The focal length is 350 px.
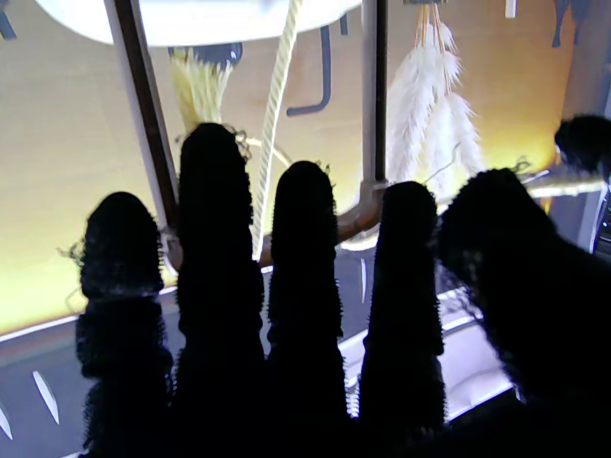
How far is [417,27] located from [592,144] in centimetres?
42.5

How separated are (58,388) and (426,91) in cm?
64.7

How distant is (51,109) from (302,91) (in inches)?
11.16

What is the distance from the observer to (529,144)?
2.206 ft

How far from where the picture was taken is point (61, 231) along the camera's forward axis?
36.3 centimetres

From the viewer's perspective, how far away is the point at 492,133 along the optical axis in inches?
24.85

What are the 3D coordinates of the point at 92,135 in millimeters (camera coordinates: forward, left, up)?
(353, 231, 102)

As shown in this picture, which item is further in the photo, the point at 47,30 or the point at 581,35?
the point at 581,35

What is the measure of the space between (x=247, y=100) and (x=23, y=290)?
0.345 meters

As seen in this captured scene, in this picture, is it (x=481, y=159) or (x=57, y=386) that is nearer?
(x=57, y=386)

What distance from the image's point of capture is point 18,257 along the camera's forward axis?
350 millimetres

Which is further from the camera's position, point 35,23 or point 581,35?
point 581,35

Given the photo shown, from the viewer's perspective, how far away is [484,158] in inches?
24.99

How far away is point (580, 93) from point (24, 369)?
3.193 feet

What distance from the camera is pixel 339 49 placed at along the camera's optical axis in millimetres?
442

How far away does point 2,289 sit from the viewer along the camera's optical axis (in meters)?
0.351

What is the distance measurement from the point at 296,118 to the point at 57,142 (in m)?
0.277

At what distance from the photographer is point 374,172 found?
0.673 feet

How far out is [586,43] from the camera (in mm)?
637

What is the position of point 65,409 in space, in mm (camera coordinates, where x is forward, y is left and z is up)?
(413, 313, -237)

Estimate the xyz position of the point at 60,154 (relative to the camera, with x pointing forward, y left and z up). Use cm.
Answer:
(34.4, 26.3, 8.0)
